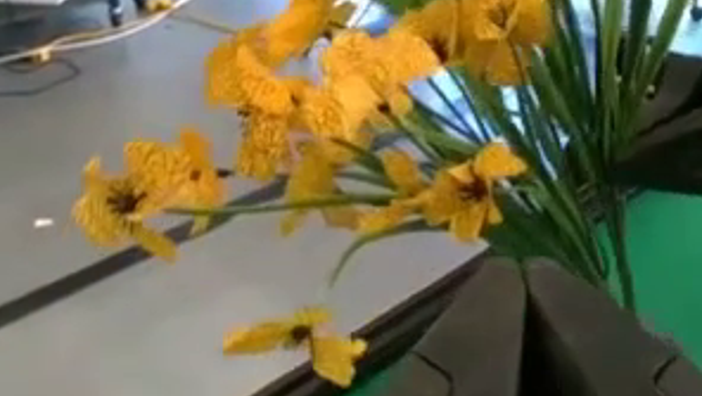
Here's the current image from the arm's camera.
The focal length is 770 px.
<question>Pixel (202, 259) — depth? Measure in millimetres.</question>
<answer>2001 millimetres</answer>
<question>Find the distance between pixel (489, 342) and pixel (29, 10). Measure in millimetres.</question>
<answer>3537 millimetres</answer>
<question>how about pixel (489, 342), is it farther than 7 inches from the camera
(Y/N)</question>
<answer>N</answer>
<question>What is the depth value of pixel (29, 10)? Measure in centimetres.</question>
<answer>326.9 centimetres</answer>
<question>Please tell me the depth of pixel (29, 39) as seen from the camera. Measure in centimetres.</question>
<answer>316.4 centimetres</answer>
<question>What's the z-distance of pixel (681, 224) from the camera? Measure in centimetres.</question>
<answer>53.2 centimetres</answer>
